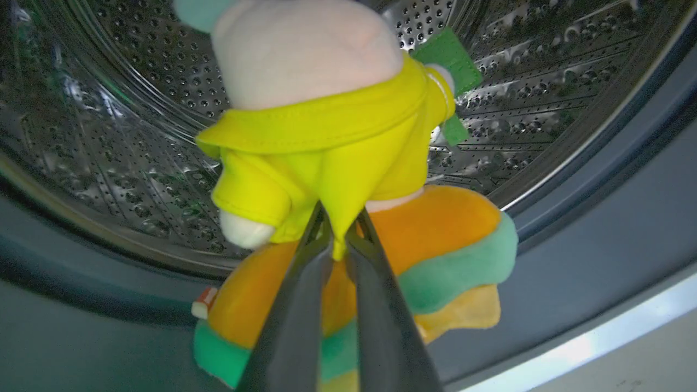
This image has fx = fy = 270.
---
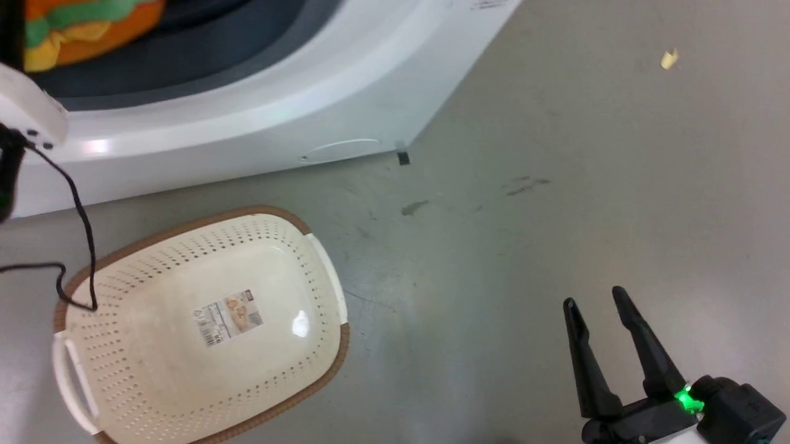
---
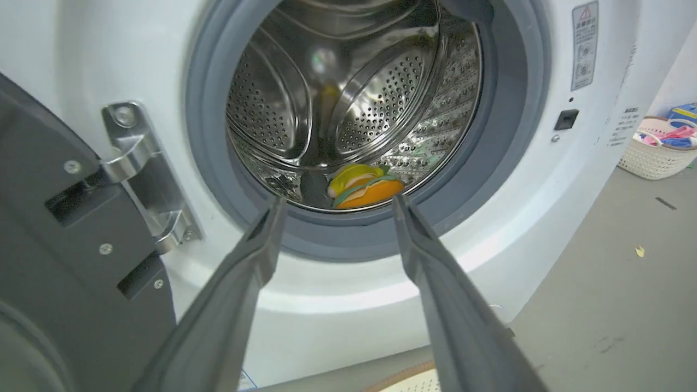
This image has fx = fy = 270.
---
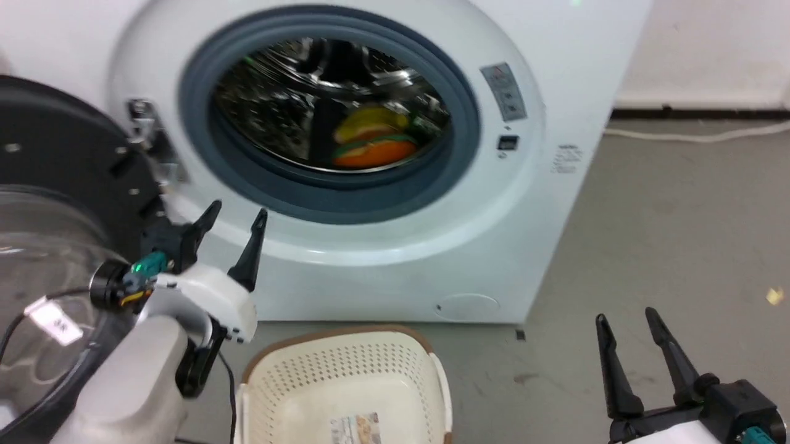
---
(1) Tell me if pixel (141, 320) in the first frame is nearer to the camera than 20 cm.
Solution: yes
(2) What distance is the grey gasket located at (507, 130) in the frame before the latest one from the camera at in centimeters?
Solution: 29.1
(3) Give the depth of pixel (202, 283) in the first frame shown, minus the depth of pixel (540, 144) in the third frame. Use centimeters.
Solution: -15.6
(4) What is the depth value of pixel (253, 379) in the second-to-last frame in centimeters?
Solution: 45.1
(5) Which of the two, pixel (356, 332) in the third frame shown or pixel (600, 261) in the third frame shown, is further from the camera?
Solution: pixel (600, 261) in the third frame shown
